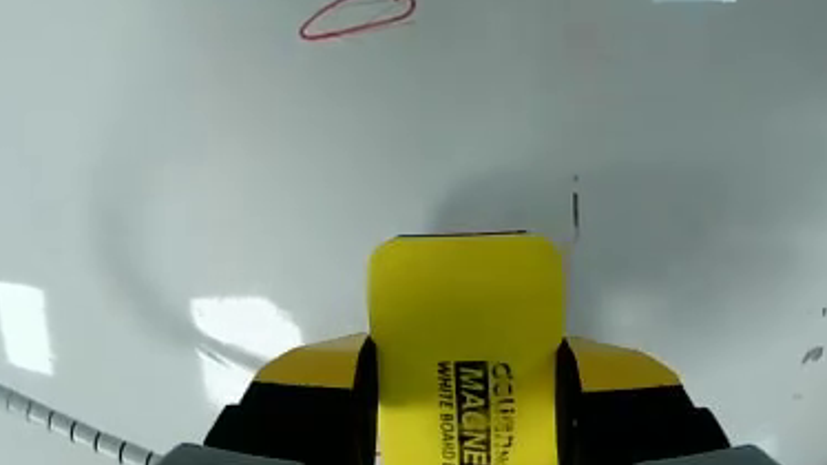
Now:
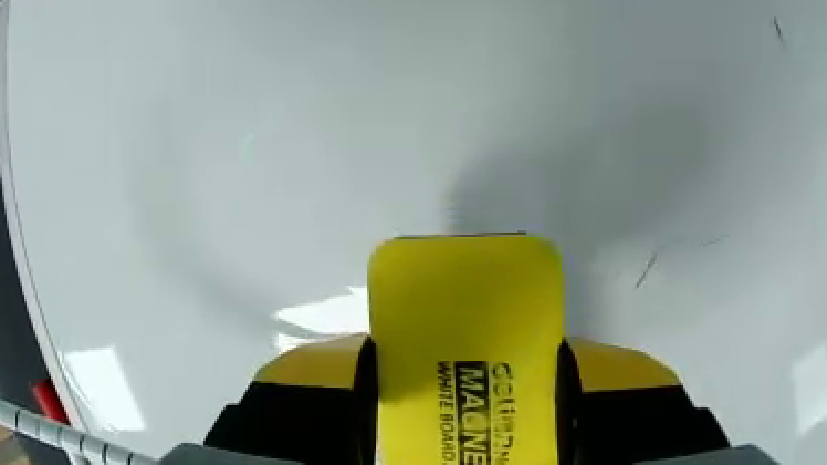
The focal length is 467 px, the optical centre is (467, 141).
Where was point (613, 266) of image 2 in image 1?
hidden
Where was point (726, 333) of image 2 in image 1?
out of view
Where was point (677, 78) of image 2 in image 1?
hidden
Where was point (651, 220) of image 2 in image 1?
hidden
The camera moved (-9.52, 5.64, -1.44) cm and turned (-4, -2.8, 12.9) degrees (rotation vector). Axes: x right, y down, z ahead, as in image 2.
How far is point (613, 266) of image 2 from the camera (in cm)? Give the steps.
In image 1: hidden, so can't triangulate
Depth by eye ~ 17.3 cm
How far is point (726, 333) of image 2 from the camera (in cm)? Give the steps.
In image 1: out of view, so can't triangulate
Depth by eye ~ 16.7 cm
